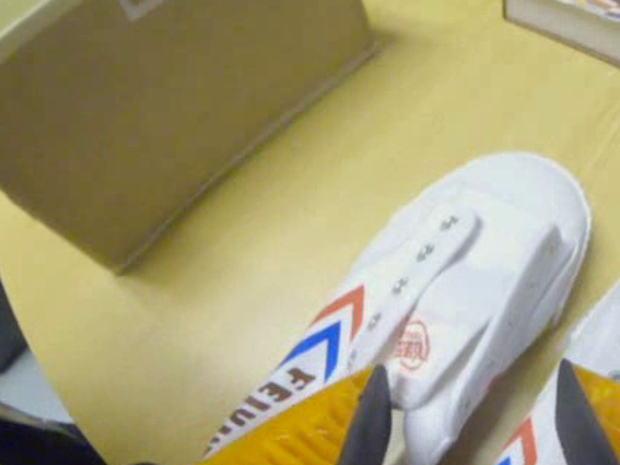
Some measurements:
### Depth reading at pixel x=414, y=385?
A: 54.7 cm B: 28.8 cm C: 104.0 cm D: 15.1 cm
D

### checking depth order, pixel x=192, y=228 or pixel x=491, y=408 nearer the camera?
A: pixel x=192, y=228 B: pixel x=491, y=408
B

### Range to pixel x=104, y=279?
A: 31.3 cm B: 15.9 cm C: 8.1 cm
A

